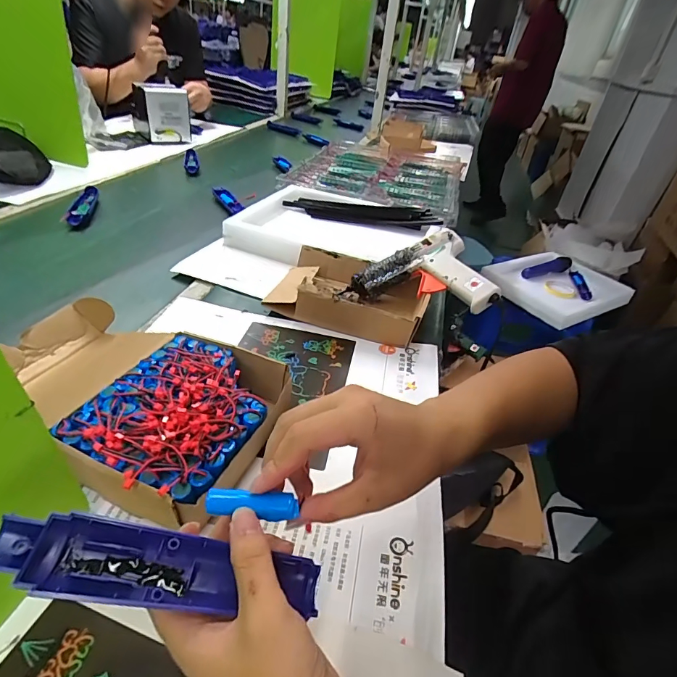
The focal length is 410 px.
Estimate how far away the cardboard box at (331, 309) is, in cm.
61.3
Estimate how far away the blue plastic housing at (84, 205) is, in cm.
80.3
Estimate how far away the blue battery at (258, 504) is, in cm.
24.4
